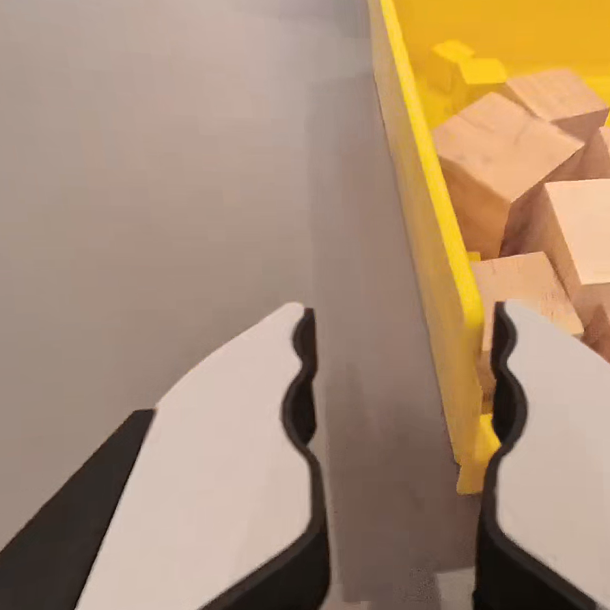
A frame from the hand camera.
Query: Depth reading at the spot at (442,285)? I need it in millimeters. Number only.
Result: 147
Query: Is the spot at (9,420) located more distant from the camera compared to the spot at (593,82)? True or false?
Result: false
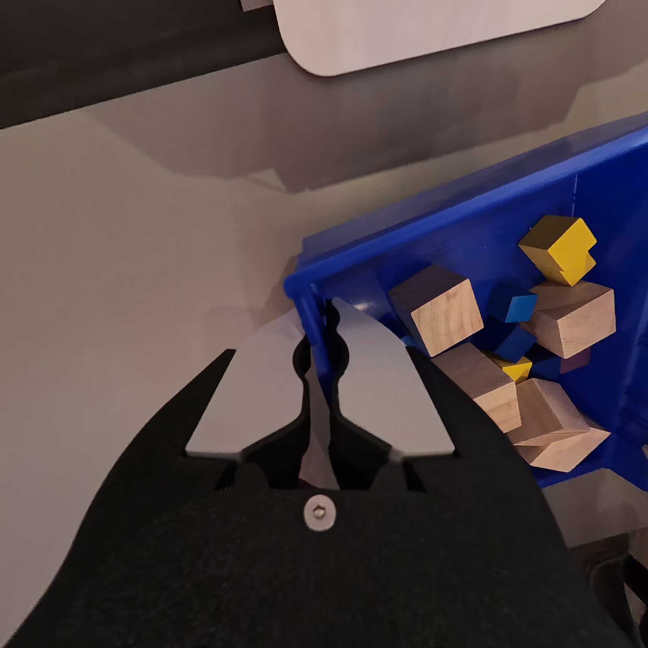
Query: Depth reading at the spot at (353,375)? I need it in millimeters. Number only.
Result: 84
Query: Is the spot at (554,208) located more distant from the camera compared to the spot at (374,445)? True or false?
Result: true
